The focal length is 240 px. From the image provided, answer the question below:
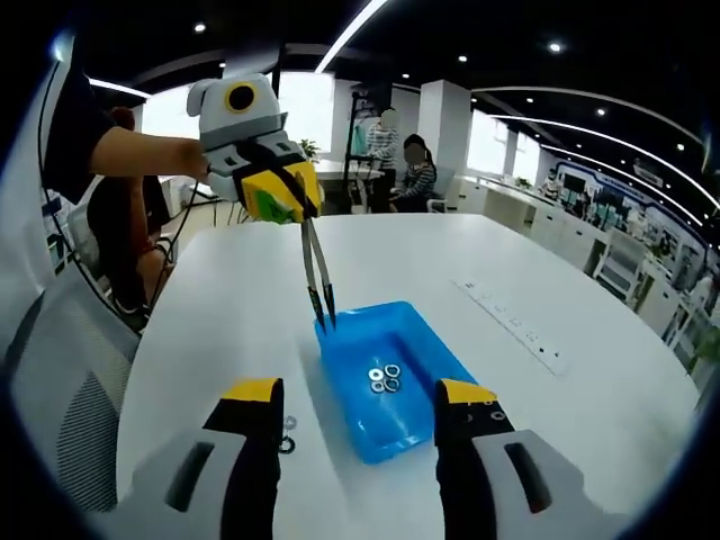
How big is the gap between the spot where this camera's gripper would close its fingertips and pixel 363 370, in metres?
0.140

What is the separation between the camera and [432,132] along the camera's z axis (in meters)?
3.496

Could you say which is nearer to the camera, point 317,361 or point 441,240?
point 317,361

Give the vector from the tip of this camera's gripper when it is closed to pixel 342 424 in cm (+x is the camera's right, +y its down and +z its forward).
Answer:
(-2.2, 8.4, 7.2)

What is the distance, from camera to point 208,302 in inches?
13.22

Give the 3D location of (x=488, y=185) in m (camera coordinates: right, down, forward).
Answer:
(1.692, -1.187, 2.661)

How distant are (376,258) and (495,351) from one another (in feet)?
1.028

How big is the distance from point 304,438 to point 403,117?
4.973 m

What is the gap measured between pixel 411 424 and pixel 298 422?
4.35 inches

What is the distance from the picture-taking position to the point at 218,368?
0.763 feet

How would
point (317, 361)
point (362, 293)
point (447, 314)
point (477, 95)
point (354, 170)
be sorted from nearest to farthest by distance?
point (317, 361), point (447, 314), point (362, 293), point (354, 170), point (477, 95)

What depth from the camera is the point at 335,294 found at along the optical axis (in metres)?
0.389

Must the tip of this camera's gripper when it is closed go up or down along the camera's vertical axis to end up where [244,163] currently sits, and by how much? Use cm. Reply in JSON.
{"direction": "up", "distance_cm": 14.2}

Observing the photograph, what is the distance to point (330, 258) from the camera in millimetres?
499

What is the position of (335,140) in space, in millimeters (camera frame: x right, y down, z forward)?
(-460, -2464, 3839)

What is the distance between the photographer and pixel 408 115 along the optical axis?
12.669 feet

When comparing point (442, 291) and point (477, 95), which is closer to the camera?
point (442, 291)

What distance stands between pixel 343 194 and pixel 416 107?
11.160ft

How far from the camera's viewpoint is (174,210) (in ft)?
9.984

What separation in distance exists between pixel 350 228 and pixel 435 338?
478 millimetres

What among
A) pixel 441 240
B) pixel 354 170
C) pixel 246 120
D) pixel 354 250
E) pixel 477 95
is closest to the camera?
pixel 246 120

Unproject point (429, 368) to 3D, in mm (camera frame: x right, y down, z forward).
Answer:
(78, 107, 250)

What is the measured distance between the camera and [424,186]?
2.021 metres

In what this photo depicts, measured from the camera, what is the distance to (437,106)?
10.497 feet

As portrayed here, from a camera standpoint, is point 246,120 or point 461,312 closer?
point 246,120

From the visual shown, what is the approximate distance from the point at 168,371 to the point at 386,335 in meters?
0.294

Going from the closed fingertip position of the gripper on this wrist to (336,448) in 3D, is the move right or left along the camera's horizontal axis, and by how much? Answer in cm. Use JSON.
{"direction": "left", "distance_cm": 2.6}
